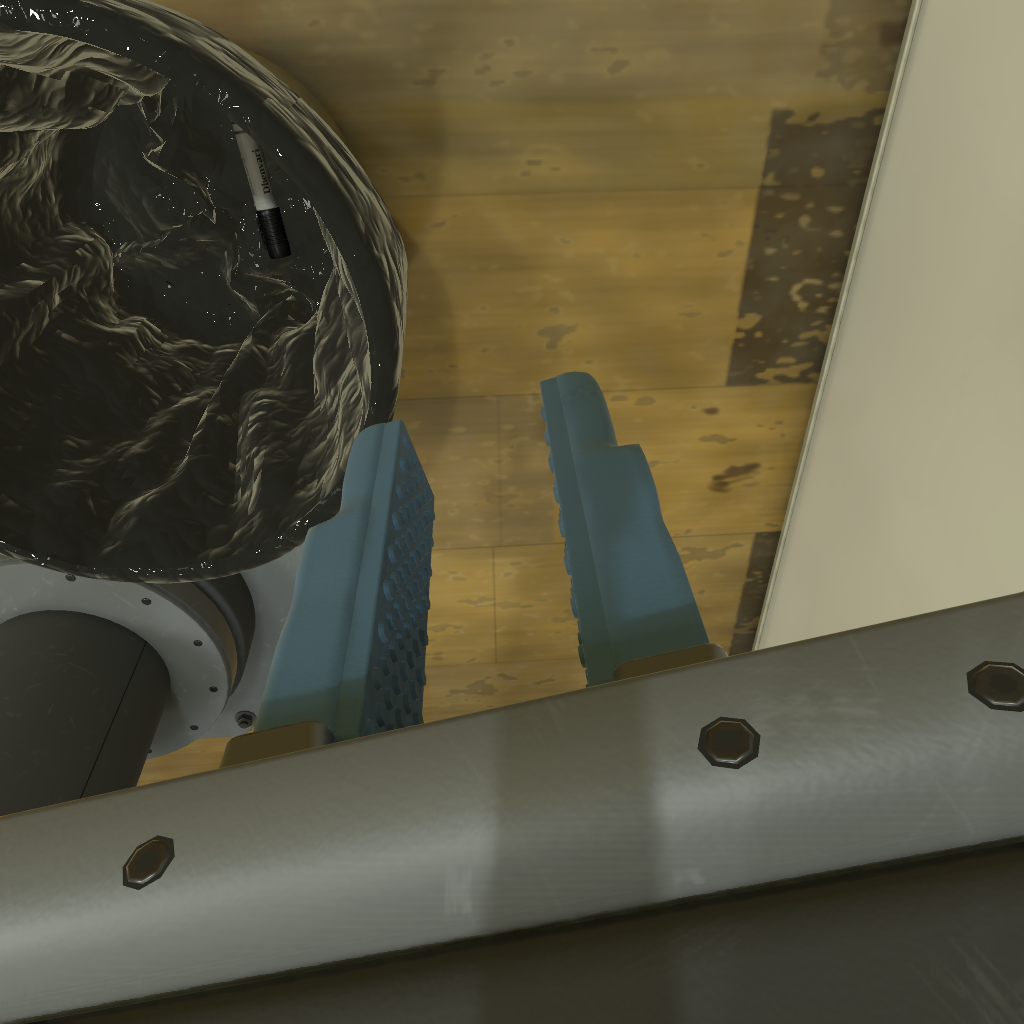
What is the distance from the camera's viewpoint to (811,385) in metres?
0.791

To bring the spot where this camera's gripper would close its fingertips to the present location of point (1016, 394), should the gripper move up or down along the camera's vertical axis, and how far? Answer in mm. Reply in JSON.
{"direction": "up", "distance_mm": 64}

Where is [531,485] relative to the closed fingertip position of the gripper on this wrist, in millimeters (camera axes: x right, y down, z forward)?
(26, -15, 683)

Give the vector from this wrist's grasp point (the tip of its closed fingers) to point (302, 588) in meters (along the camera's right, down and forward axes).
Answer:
(-0.025, 0.025, -0.039)

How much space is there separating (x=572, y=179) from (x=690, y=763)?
2.194 ft

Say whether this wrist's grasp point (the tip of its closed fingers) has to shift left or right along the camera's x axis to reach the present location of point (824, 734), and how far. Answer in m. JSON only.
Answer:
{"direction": "right", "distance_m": 0.029}

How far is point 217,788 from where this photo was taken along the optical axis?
2.83 inches

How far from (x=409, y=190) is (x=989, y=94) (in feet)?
1.403

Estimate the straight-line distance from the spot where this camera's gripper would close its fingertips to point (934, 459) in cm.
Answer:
56.5

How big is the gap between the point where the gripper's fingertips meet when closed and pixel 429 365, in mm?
610

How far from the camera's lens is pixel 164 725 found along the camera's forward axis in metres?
0.808

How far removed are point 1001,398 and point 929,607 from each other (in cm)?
18.1

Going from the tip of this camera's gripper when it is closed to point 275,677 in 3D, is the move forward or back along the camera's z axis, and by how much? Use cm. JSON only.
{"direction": "back", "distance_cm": 5.3}

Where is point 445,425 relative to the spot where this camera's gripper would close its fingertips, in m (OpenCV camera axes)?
(-0.062, -0.073, 0.632)

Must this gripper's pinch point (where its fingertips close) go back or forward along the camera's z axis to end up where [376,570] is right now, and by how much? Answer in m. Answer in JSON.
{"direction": "back", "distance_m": 0.040}

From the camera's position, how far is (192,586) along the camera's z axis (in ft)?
2.442

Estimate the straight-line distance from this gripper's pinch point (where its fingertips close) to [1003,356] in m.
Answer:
0.509

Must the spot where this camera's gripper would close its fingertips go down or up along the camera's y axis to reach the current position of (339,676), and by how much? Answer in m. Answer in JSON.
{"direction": "down", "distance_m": 0.035}

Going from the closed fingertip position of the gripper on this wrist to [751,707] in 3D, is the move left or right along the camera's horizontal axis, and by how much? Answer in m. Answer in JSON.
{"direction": "right", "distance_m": 0.025}

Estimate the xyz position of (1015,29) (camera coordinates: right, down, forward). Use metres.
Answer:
(0.323, -0.309, 0.499)
